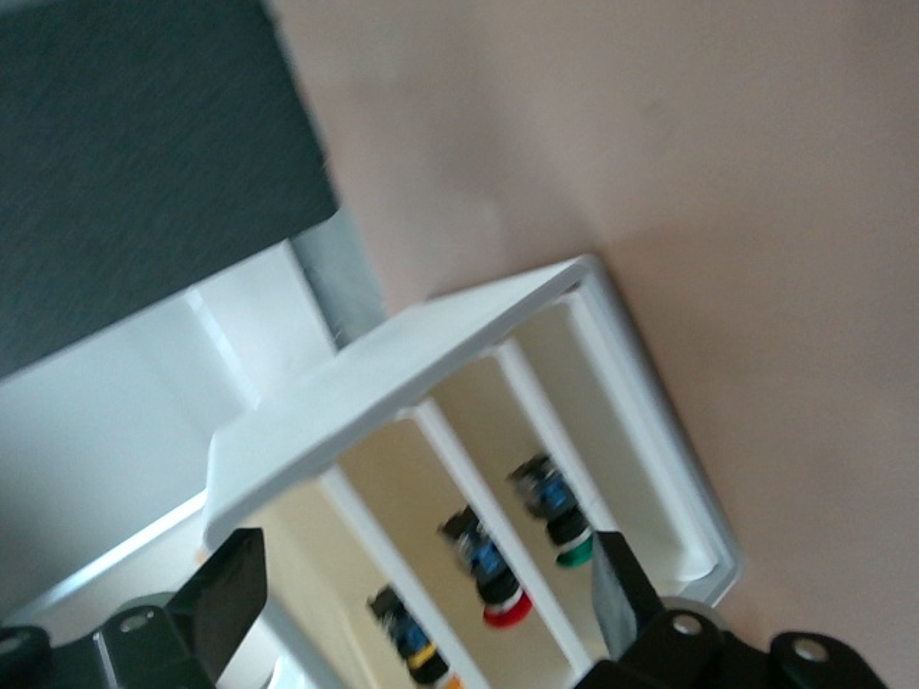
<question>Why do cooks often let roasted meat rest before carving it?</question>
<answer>Resting lets the meat hold on to more of its juices when it is cut.</answer>
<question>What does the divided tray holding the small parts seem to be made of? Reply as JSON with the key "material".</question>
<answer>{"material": "plastic"}</answer>
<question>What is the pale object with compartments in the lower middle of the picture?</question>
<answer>A divided tray</answer>
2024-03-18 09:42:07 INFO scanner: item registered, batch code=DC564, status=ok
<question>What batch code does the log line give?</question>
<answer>DC564</answer>
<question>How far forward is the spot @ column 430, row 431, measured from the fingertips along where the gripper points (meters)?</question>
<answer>The along-axis distance from the fingertips to the spot @ column 430, row 431 works out to 0.169 metres.</answer>
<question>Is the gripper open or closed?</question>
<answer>Open</answer>
